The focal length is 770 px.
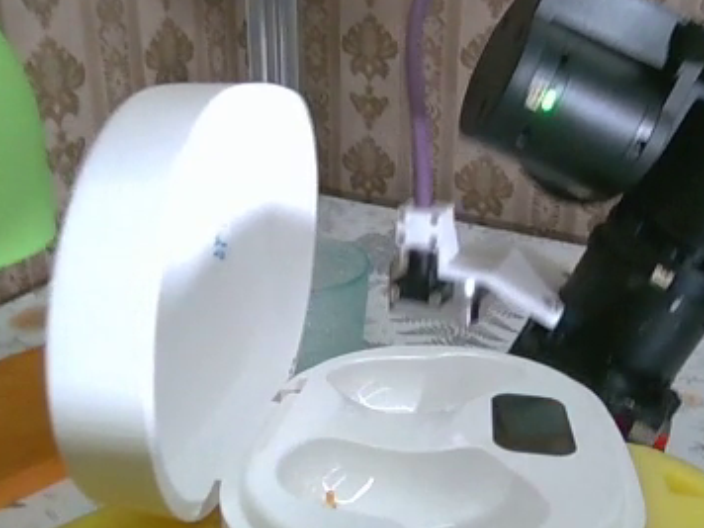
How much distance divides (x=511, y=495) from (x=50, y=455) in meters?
0.426

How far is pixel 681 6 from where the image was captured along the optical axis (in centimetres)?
65.9

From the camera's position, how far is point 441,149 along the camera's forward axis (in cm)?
83.5

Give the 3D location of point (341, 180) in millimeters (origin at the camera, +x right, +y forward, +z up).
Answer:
(-11, 918, 99)

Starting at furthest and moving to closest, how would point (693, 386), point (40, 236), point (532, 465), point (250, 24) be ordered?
point (250, 24) → point (693, 386) → point (40, 236) → point (532, 465)

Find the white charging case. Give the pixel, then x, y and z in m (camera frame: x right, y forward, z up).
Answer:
(438, 503), at (0.008, 0.067, -0.021)

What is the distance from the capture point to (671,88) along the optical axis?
247 millimetres

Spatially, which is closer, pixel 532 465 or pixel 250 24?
pixel 532 465

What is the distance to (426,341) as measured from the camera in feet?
1.902

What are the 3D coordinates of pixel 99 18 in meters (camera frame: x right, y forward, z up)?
(-0.218, 0.679, 0.214)

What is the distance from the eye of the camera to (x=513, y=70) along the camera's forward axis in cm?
24.1

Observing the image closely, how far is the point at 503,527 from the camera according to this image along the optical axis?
6.4cm

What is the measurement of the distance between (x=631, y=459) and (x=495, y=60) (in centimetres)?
20.5

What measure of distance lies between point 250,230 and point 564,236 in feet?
2.455

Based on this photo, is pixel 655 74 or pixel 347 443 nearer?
pixel 347 443

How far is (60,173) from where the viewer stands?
681 mm

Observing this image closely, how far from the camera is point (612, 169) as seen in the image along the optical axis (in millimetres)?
253

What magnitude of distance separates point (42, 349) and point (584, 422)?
521 millimetres
